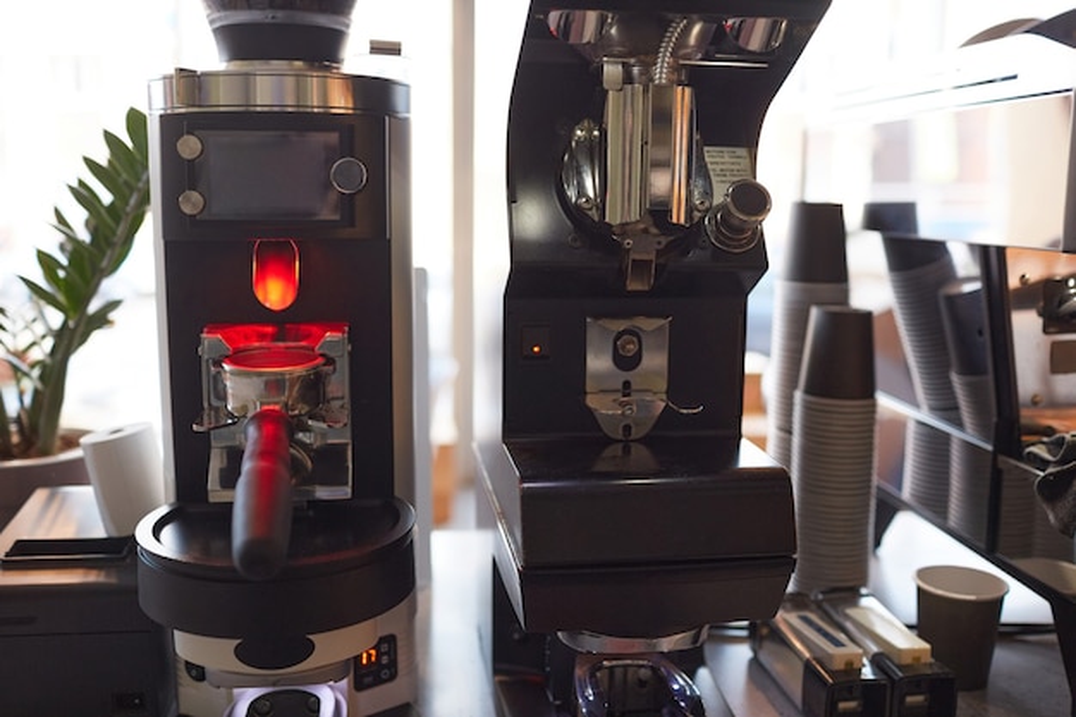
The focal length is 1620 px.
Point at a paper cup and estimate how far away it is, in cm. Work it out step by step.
Location: (961, 619)
Edge pixels: (949, 566), (975, 688)
Apparent span = √((975 - 949)² + (688 - 566)²) = 125 px
True span ≈ 9.3 cm
Distance = focal length · true span / apparent span = 1620 · 9.3 / 125 = 120.5 cm
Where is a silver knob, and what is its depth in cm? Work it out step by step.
Location: (739, 215)
Edge pixels: (721, 248), (758, 183)
Apparent span = √((758 - 721)² + (248 - 183)²) = 75 px
True span ≈ 4.9 cm
Distance = focal length · true span / apparent span = 1620 · 4.9 / 75 = 105.8 cm
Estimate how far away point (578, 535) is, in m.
1.01
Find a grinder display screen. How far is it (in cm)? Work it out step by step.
Location: (269, 174)
Edge pixels: (195, 174), (329, 176)
Apparent span = √((329 - 195)² + (176 - 174)²) = 134 px
True span ≈ 8.9 cm
Distance = focal length · true span / apparent span = 1620 · 8.9 / 134 = 107.6 cm
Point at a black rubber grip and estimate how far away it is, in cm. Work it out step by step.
Location: (263, 497)
Edge pixels: (256, 578), (270, 408)
Apparent span = √((270 - 256)² + (578 - 408)²) = 171 px
True span ≈ 9.7 cm
Distance = focal length · true span / apparent span = 1620 · 9.7 / 171 = 91.9 cm
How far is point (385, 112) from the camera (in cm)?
110.5
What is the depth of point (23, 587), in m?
1.12
